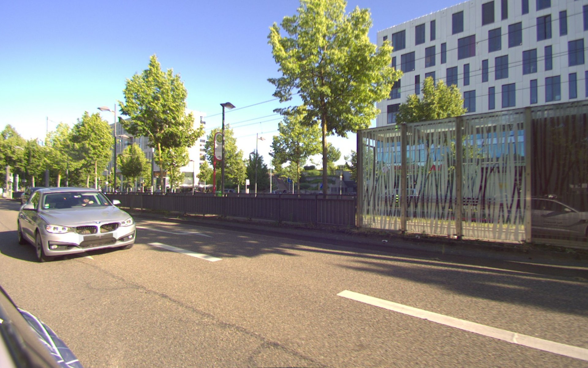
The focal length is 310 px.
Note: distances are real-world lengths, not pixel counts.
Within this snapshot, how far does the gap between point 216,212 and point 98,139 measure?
14784 mm

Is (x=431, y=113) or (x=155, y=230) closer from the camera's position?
(x=155, y=230)

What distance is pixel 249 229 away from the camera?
9788 mm

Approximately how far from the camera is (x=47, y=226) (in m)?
6.93

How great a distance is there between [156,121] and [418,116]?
46.9ft

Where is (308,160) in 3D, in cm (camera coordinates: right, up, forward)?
(156, 176, 2443)

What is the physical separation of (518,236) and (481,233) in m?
1.03

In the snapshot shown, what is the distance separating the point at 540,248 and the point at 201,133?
47.1 feet

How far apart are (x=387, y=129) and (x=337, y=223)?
2801 mm

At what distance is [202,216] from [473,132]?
32.2 feet

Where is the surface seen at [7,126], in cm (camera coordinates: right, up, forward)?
(-4453, 865, 4827)

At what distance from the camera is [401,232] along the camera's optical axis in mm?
7561

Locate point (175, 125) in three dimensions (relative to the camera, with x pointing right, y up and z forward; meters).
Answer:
(-5.94, 2.90, 15.95)

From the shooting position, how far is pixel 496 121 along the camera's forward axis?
7.49m

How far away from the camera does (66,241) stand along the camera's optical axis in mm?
7079

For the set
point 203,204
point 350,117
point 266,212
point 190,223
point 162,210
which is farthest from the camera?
point 162,210

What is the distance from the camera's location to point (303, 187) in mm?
61260

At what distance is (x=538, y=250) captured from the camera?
5599 millimetres

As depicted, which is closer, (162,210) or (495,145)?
(495,145)

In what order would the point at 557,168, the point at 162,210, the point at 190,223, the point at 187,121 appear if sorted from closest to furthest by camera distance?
1. the point at 557,168
2. the point at 190,223
3. the point at 162,210
4. the point at 187,121

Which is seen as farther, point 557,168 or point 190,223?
point 190,223

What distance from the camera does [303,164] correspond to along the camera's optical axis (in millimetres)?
69402

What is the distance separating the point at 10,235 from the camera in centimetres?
1003
